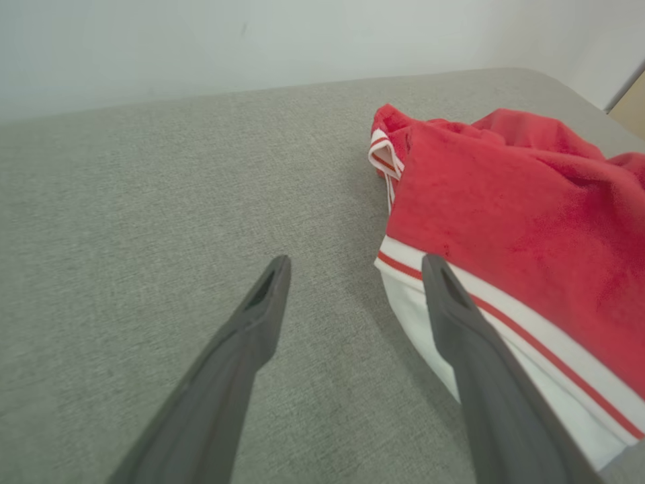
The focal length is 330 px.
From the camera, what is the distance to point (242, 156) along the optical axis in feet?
0.806

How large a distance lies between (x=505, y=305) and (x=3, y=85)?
1.651ft

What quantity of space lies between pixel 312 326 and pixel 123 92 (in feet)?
1.322

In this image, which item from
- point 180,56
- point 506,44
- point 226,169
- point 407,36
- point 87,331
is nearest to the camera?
point 87,331

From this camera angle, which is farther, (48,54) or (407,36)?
(407,36)

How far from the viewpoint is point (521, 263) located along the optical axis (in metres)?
0.134

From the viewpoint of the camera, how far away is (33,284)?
165mm

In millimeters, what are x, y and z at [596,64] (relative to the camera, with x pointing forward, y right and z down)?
(778, 715, -468)

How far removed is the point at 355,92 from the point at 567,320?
0.982 feet

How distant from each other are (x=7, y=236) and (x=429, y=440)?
0.794 ft

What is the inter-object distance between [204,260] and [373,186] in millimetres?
127

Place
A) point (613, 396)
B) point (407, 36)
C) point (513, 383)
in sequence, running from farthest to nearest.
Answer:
point (407, 36) > point (613, 396) > point (513, 383)

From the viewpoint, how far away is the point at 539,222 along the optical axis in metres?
0.132

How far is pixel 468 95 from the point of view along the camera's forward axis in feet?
1.227

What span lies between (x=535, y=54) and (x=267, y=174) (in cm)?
74.9

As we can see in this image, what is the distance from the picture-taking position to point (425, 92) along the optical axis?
0.365 meters

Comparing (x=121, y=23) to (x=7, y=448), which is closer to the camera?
(x=7, y=448)

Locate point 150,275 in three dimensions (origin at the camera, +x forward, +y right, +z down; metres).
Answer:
(0.174, -0.089, 0.018)

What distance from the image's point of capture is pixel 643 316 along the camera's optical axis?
0.117 metres

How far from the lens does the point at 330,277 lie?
0.187 metres

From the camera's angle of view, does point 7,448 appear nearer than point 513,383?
No

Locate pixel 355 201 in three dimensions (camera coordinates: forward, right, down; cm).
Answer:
(22.7, 2.3, -2.8)

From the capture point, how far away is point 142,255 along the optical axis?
0.182 metres
